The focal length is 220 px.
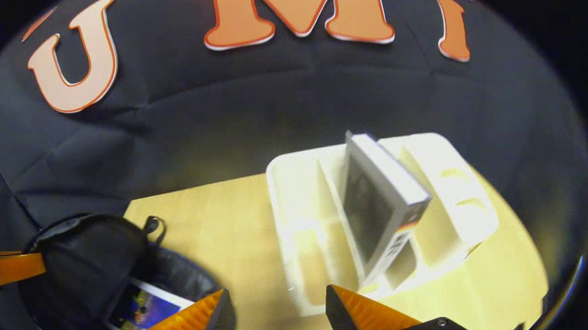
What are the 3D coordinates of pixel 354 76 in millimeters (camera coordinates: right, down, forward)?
(127, -211, 402)

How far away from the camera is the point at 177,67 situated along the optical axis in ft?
1.06

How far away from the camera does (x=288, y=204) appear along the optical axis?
1.286ft

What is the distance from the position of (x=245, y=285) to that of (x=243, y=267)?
0.04 m

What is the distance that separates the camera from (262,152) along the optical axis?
0.52 m

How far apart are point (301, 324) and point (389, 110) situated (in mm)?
534

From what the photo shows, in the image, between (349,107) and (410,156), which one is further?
(349,107)

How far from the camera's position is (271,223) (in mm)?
447

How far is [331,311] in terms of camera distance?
0.11m

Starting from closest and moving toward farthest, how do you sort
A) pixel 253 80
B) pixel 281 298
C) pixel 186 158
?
pixel 281 298, pixel 253 80, pixel 186 158

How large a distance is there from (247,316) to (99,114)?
55.7 cm

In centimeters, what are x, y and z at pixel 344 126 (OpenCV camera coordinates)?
(12.0, -10.5, 49.5)

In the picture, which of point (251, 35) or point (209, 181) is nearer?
point (251, 35)

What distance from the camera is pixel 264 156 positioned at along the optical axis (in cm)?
53.5

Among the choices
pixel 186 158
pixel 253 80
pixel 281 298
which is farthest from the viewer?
pixel 186 158

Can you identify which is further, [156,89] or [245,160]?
[245,160]

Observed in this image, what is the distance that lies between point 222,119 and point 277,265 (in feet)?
1.15

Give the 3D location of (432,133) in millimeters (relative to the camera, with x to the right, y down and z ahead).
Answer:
(409, -124, 540)

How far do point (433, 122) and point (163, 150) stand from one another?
703mm

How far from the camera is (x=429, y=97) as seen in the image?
450 mm

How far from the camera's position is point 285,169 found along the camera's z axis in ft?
1.14

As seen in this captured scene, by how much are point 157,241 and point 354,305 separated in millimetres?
502

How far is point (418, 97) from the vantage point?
44.9 centimetres
